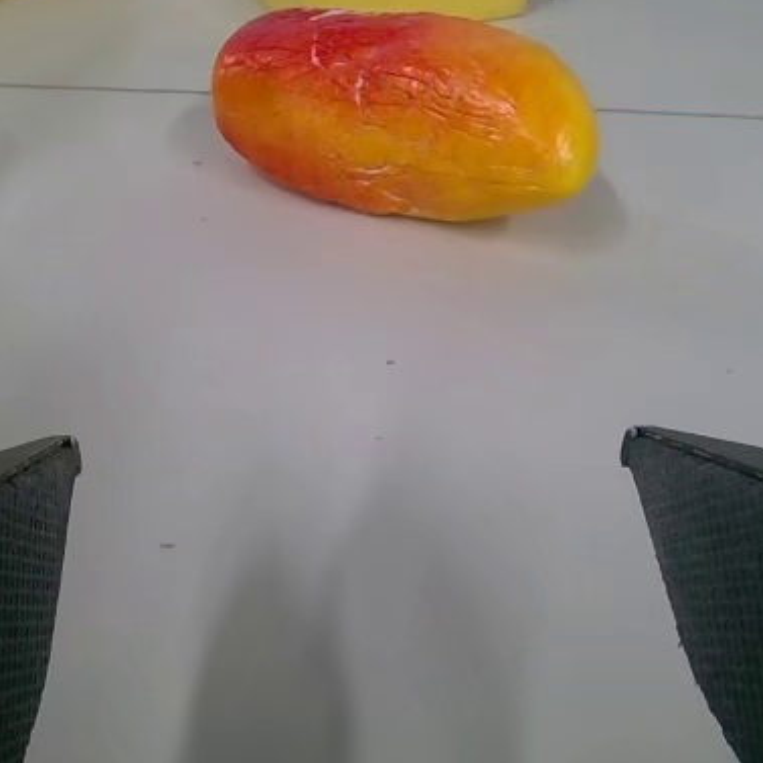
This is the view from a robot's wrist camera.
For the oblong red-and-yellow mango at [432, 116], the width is 5.1cm.
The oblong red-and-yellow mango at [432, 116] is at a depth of 19.9cm.
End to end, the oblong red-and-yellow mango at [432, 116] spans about 10.3cm.
